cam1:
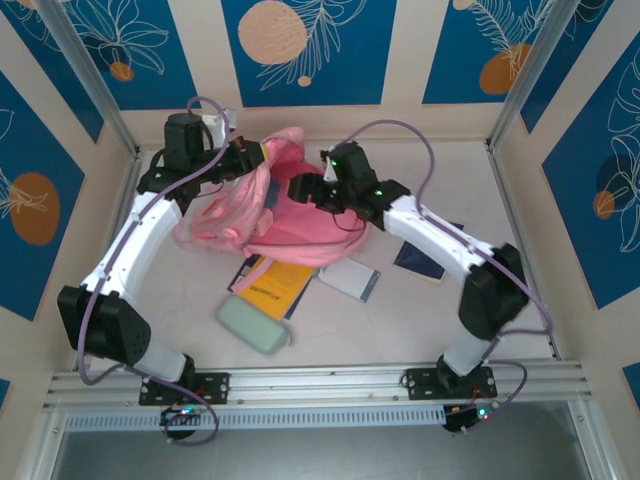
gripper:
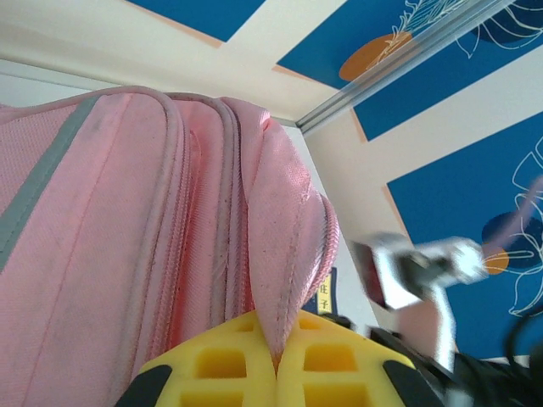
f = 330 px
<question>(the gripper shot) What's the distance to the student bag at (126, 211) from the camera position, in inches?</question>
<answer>4.7 in</answer>
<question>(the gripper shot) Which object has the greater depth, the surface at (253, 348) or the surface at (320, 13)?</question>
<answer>The surface at (320, 13)</answer>
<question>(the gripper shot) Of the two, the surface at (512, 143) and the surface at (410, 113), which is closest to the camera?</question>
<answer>The surface at (512, 143)</answer>
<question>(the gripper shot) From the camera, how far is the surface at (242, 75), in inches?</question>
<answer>24.1 in</answer>
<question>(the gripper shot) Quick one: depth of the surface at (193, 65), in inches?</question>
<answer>21.3 in</answer>
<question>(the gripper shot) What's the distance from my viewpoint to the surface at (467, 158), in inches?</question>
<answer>26.9 in</answer>
